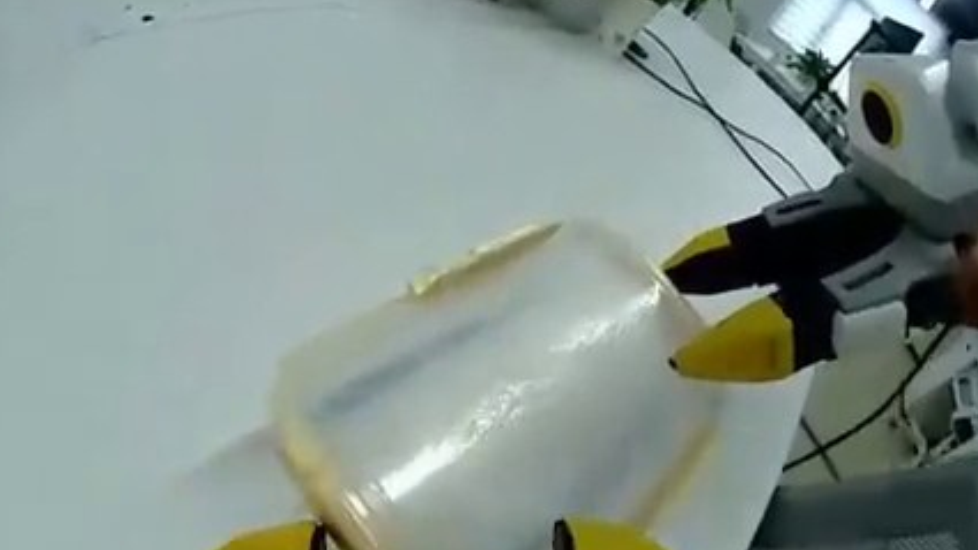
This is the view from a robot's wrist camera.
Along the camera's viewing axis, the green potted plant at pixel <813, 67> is 97 inches out.
